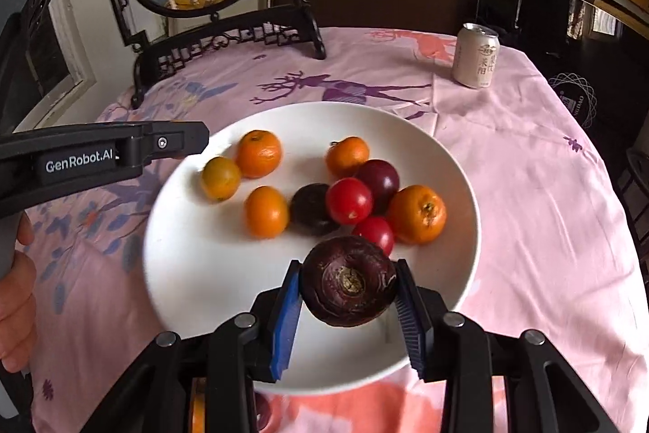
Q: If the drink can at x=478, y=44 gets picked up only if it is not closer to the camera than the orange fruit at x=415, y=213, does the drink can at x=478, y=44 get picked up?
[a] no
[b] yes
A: b
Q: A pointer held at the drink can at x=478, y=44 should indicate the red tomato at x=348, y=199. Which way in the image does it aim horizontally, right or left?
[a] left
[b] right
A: a
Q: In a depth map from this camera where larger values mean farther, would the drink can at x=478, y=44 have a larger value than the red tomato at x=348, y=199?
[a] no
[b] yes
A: b
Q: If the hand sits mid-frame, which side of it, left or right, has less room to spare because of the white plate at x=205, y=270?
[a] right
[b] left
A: b
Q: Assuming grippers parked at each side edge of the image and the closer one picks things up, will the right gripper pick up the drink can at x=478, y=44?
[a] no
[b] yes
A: b
